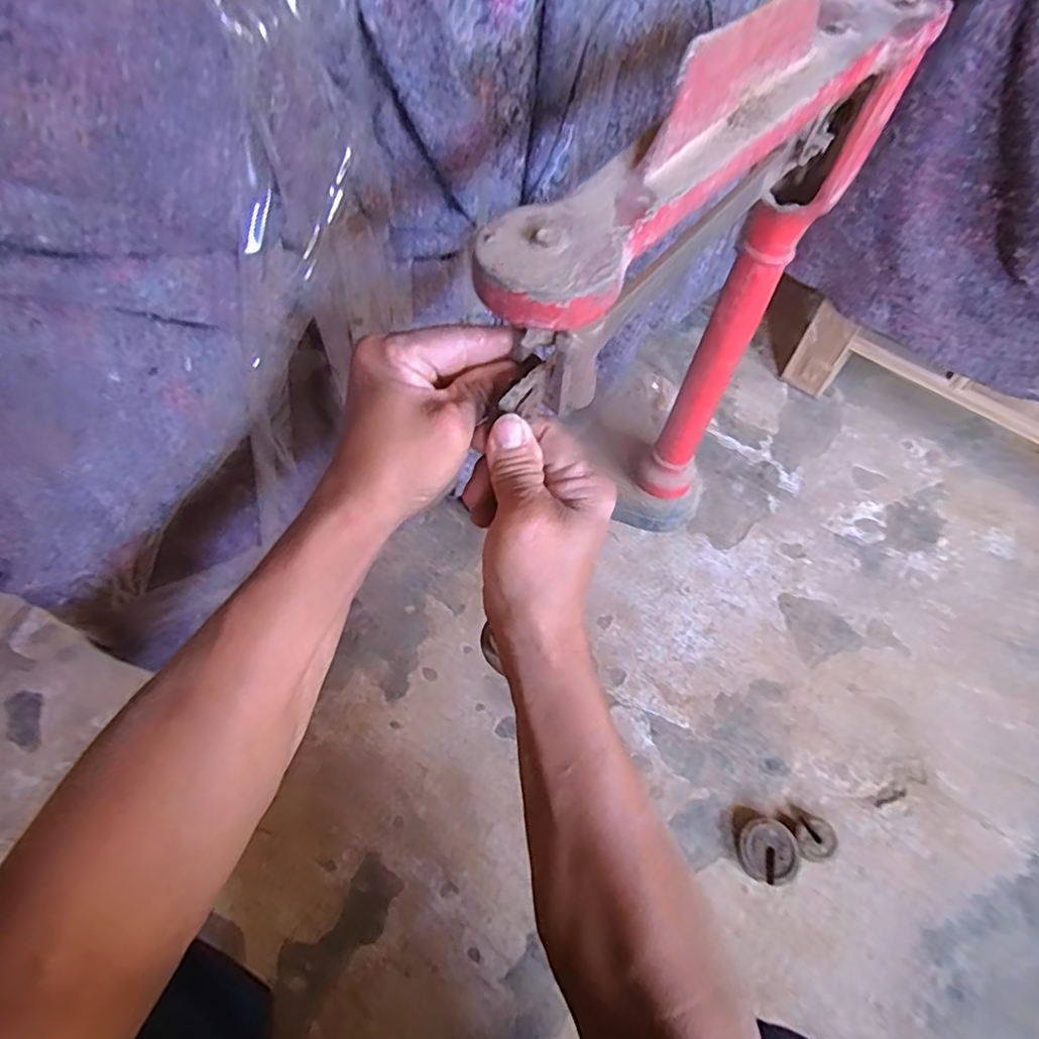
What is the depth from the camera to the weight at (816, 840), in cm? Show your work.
Edges: (813, 814), (813, 862)
Real size across the view ~ 5.7 cm
Apparent size = 862 - 814 = 48 px
Focal length ~ 580 px
Depth = focal length * real size / apparent size = 580 * 5.7 / 48 = 68.9 cm
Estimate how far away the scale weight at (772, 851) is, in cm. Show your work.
Edges: (768, 816), (768, 885)
Real size across the view ~ 8.1 cm
Apparent size = 885 - 816 = 69 px
Depth = focal length * real size / apparent size = 580 * 8.1 / 69 = 68.1 cm
